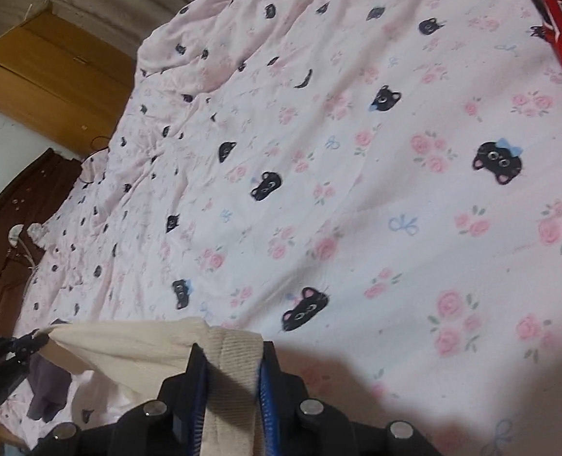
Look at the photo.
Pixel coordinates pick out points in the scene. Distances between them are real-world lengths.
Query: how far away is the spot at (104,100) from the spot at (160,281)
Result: roughly 1.624 m
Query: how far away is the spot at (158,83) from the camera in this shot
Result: The camera is 0.662 m from the spot at (158,83).
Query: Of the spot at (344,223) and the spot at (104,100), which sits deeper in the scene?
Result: That would be the spot at (104,100).
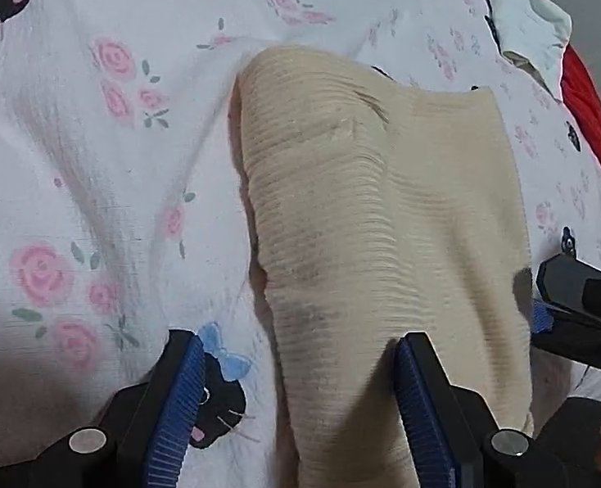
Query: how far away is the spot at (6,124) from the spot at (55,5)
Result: roughly 0.040 m
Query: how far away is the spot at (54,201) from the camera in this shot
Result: The camera is 0.098 m from the spot at (54,201).
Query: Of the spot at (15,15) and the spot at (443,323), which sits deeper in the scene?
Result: That would be the spot at (443,323).
